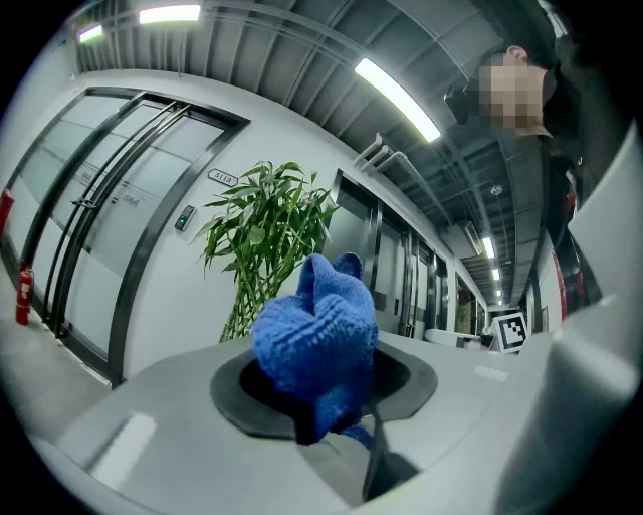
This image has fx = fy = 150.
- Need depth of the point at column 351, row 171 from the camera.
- It's roughly 1.8 m from the lens.
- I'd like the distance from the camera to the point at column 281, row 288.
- 1.1 m or so.
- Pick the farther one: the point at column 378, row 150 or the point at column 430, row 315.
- The point at column 430, row 315 is further away.
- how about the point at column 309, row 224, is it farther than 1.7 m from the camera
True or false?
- false
